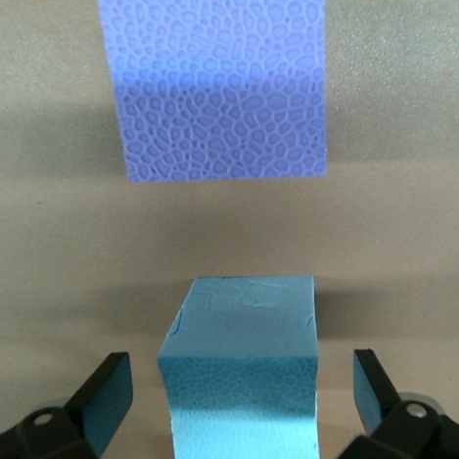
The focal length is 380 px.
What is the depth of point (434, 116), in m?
0.157
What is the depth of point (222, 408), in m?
0.137
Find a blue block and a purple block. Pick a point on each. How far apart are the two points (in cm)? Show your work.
Blue block: pixel (243, 370), depth ≈ 13.1 cm
Purple block: pixel (218, 81), depth ≈ 9.6 cm
Gap in the image plane ≈ 8.7 cm
Depth gap = 13.1 - 9.6 = 3.5 cm
Straight-line distance = √(gap in the image plane² + depth gap²) = √(8.7² + 3.5²) = 9.4 cm
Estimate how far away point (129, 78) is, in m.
0.098
